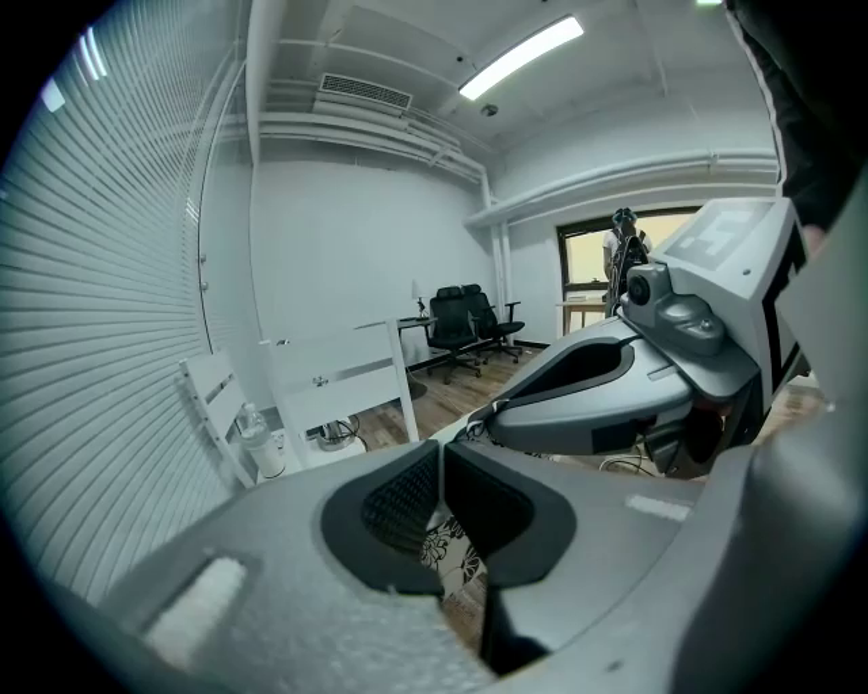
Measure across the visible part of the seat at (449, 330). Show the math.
Real size: about 107.4 cm
Edges: (439, 289), (458, 366)
Size in pixels = sqrt((458 - 439)^2 + (366 - 289)^2) = 79 px
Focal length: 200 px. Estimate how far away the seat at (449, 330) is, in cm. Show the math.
Depth = focal length * real size / size in pixels = 200 * 107.4 / 79 = 271.9 cm
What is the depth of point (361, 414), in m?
1.76
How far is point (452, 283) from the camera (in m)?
2.89
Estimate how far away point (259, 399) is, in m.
1.53
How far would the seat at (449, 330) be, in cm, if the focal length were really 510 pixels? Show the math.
Depth = focal length * real size / size in pixels = 510 * 107.4 / 79 = 693.3 cm
